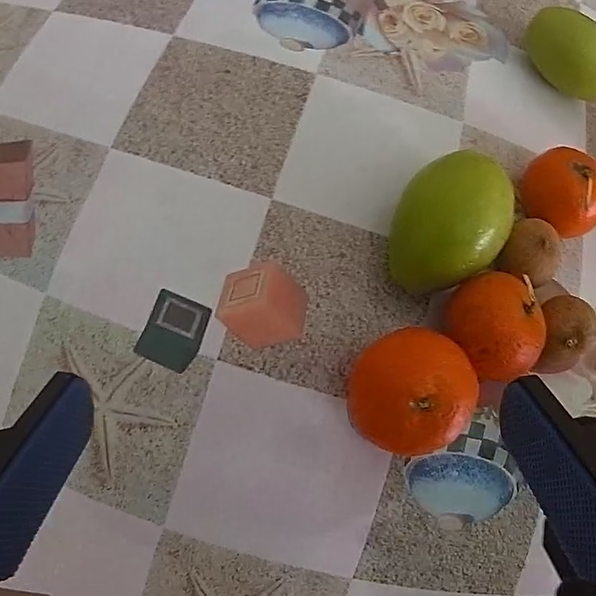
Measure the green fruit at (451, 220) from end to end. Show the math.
Physical span ≈ 5.0 cm
Edges: (424, 291), (479, 153)
Apparent span = √((479 - 424)² + (291 - 153)²) = 149 px
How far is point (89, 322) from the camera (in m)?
0.160
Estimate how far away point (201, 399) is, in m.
0.156
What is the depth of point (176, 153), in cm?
18.5
